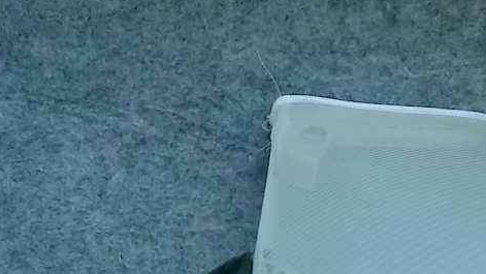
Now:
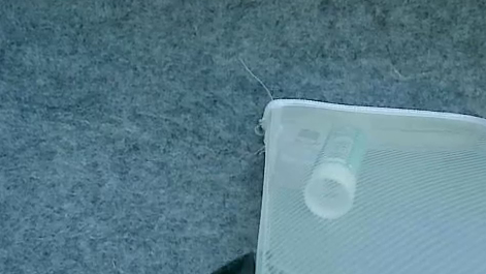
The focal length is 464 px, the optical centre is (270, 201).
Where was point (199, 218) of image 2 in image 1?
[206, 213]
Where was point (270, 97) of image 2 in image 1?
[279, 93]
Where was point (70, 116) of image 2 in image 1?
[78, 109]
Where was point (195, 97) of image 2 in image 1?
[203, 92]
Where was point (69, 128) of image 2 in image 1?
[77, 121]
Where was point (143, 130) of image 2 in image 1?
[151, 124]
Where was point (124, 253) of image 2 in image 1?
[130, 247]
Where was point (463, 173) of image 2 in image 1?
[471, 172]
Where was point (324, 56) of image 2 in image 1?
[333, 52]
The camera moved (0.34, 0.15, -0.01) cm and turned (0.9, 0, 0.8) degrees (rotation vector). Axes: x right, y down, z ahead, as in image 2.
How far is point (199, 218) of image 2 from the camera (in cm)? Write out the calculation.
In image 1: (206, 213)
Lens distortion: small
Without the rotation = (206, 213) rotated by (-0.9, 0, -0.8) degrees = (206, 221)
Disparity in x = 206 − 199 = 7 px, too small to triangulate
Depth by eye ≈ 24.9 cm
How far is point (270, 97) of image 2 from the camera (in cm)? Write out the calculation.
In image 1: (279, 93)
Lens distortion: small
Without the rotation = (279, 93) rotated by (-0.9, 0, -0.8) degrees = (278, 101)
Disparity in x = 278 − 270 = 8 px, too small to triangulate
Depth by eye ≈ 24.4 cm
